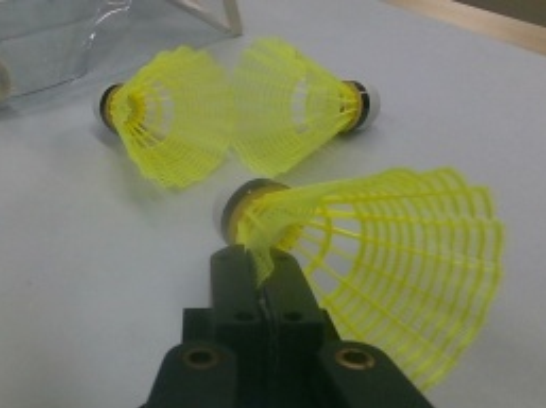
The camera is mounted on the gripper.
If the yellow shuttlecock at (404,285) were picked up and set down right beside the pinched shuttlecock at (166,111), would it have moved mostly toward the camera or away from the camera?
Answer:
Away from the camera.
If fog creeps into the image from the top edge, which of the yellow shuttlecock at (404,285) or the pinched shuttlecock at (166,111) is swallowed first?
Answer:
The pinched shuttlecock.
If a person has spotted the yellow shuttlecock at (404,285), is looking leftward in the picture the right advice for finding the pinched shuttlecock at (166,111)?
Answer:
Yes.
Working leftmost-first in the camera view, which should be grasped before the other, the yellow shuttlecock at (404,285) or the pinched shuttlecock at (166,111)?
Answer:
The pinched shuttlecock.
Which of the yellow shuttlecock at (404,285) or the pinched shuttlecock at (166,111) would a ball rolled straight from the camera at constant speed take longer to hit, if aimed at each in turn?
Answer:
The pinched shuttlecock.
